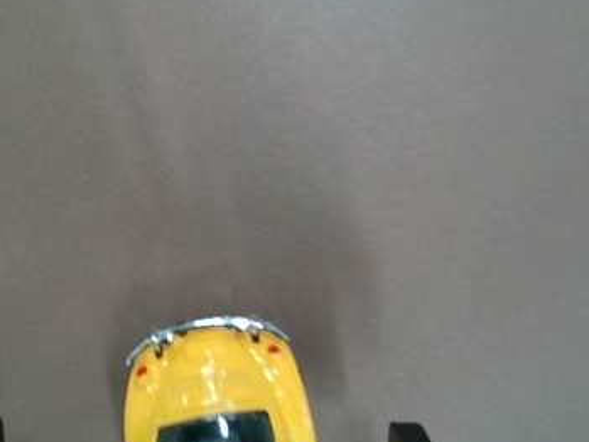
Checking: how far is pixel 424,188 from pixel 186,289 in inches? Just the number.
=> 2.7
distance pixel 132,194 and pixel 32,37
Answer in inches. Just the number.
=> 1.9
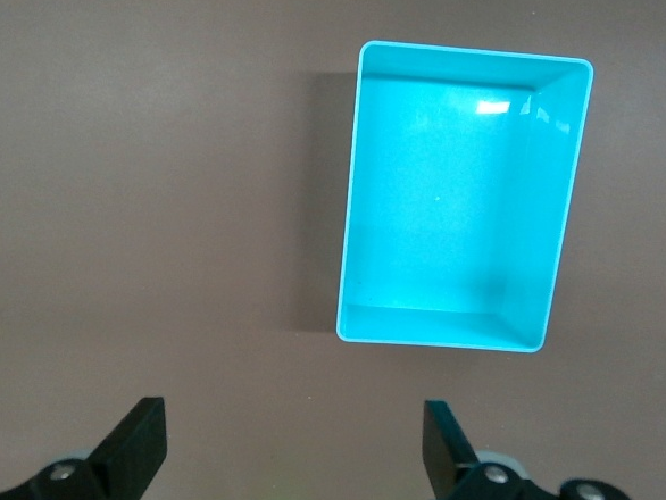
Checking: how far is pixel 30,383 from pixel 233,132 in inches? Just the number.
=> 18.0
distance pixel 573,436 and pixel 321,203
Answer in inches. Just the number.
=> 20.0
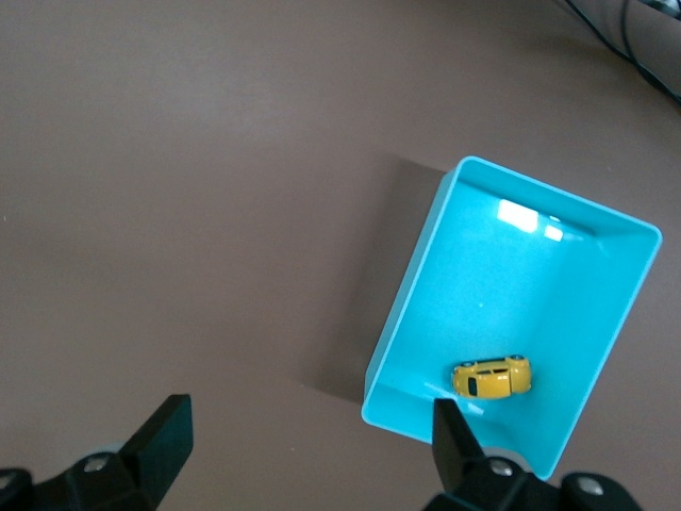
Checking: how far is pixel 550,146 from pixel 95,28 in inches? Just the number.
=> 23.5
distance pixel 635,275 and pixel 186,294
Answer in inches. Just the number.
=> 21.4
